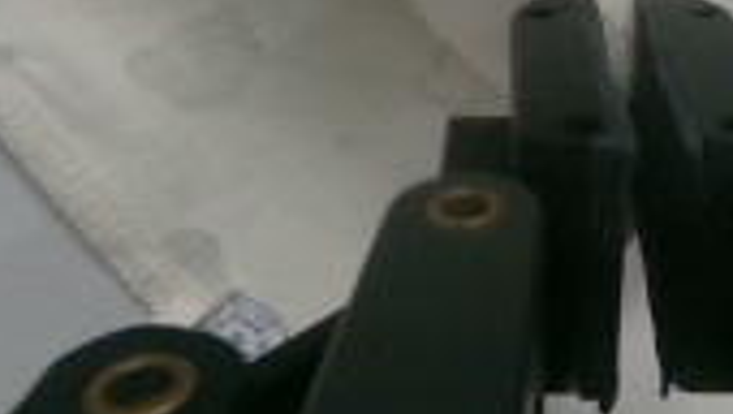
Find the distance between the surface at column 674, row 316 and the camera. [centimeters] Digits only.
8.5

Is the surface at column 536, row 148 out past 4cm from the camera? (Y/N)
Y

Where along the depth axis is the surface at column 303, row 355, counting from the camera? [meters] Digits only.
0.077

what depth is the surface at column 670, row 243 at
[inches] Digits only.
3.4

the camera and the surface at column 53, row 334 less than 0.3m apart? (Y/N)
Y

